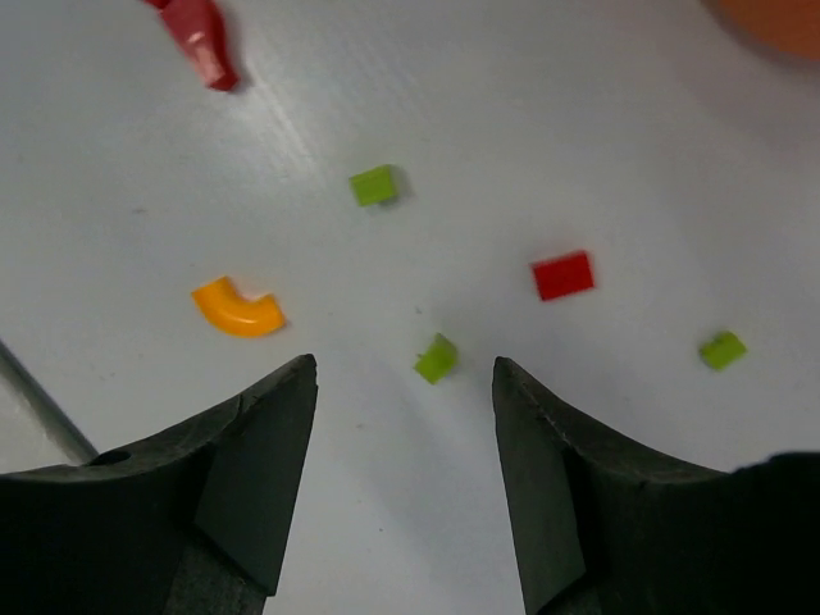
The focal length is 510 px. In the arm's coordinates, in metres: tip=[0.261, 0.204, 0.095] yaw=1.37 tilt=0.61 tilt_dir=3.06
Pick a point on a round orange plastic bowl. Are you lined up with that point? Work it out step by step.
Round orange plastic bowl: at (784, 24)
Going straight down, the gripper lands at: (426, 294)
Gap right in the image ≈ 0.126 m
Gap up in the image ≈ 0.103 m
Image right, in the arm's axes = (cos(yaw), sin(yaw)) = (cos(1.37), sin(1.37)) = (0.199, 0.980)
Image up, in the arm's axes = (-sin(yaw), cos(yaw)) = (-0.980, 0.199)
Move = gap right * image right + gap up * image up = 0.126 * (0.199, 0.980) + 0.103 * (-0.980, 0.199) = (-0.076, 0.144) m
Target = tip + move = (0.261, 0.204) + (-0.076, 0.144) = (0.185, 0.348) m
Distance to move = sqrt((-0.076)^2 + 0.144^2) = 0.163 m
Lined up (within 0.02 m)? 0.163 >= 0.02, so no
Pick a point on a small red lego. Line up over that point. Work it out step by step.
Small red lego: at (565, 276)
Going straight down, the gripper lands at: (426, 294)
Gap right in the image ≈ 0.060 m
Gap up in the image ≈ 0.011 m
Image right, in the arm's axes = (cos(yaw), sin(yaw)) = (cos(1.37), sin(1.37)) = (0.199, 0.980)
Image up, in the arm's axes = (-sin(yaw), cos(yaw)) = (-0.980, 0.199)
Move = gap right * image right + gap up * image up = 0.060 * (0.199, 0.980) + 0.011 * (-0.980, 0.199) = (0.001, 0.061) m
Target = tip + move = (0.261, 0.204) + (0.001, 0.061) = (0.262, 0.265) m
Distance to move = sqrt(0.001^2 + 0.061^2) = 0.061 m
Lined up to begin with (within 0.02 m)? 0.061 >= 0.02, so no
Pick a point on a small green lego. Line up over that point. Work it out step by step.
Small green lego: at (440, 359)
Going straight down, the gripper lands at: (426, 294)
Gap right in the image ≈ 0.007 m
Gap up in the image ≈ -0.026 m
Image right, in the arm's axes = (cos(yaw), sin(yaw)) = (cos(1.37), sin(1.37)) = (0.199, 0.980)
Image up, in the arm's axes = (-sin(yaw), cos(yaw)) = (-0.980, 0.199)
Move = gap right * image right + gap up * image up = 0.007 * (0.199, 0.980) + (-0.026) * (-0.980, 0.199) = (0.027, 0.002) m
Target = tip + move = (0.261, 0.204) + (0.027, 0.002) = (0.288, 0.206) m
Distance to move = sqrt(0.027^2 + 0.002^2) = 0.027 m
Lined up to begin with (within 0.02 m)? 0.027 >= 0.02, so no
